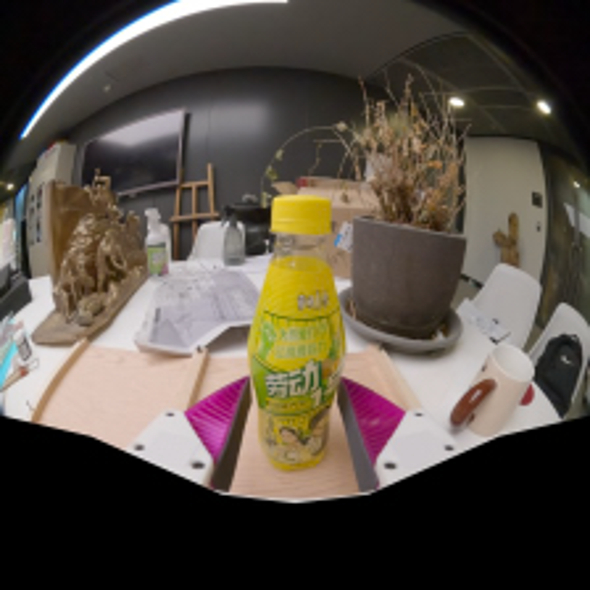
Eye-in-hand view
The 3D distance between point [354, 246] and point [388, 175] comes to 143mm.
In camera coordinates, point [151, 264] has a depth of 614mm.
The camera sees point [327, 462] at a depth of 180mm.
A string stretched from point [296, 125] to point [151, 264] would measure 2177mm.
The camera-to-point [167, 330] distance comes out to 375mm.
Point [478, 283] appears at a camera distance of 2913mm.
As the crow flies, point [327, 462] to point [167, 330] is 346mm.
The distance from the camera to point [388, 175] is 329mm.
